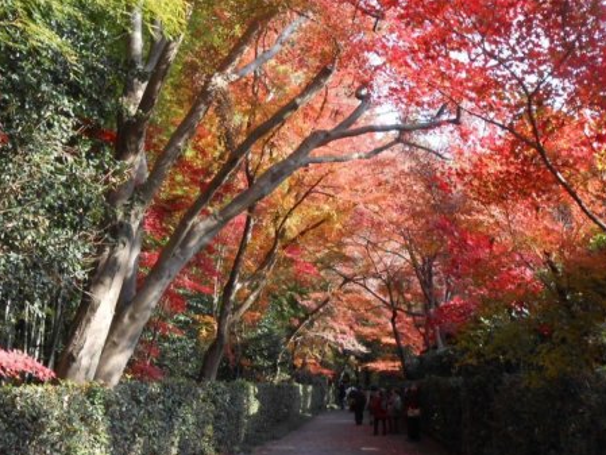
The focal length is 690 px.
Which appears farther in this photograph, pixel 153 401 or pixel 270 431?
pixel 270 431

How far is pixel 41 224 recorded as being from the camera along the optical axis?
7760 millimetres

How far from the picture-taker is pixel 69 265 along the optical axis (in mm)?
8198

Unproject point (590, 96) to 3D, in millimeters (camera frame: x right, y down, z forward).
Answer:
(2954, -1341, 7252)

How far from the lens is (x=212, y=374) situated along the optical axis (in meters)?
16.1

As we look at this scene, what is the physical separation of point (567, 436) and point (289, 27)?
773 cm

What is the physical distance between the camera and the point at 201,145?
15310 millimetres

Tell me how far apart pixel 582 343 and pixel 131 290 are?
630cm

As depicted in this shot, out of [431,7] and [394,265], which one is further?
[394,265]

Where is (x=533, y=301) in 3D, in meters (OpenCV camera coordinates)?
(2.98, 0.96, 8.97)

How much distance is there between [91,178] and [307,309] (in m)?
23.5

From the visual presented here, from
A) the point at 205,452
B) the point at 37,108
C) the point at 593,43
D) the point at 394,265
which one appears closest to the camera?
the point at 593,43

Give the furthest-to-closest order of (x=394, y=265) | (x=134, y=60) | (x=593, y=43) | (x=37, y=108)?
(x=394, y=265) → (x=134, y=60) → (x=37, y=108) → (x=593, y=43)

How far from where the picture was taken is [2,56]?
324 inches

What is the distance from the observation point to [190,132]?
10.3 metres

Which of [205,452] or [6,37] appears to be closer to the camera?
[6,37]

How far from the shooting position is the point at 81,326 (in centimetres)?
915

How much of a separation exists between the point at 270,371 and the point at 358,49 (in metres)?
21.0

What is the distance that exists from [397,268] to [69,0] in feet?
61.3

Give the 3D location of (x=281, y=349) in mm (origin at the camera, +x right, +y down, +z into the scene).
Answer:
(-923, 5187, 29124)

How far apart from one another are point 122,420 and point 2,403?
10.0 feet

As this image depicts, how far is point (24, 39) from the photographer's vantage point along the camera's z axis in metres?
8.21

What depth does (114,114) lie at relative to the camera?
10072 millimetres
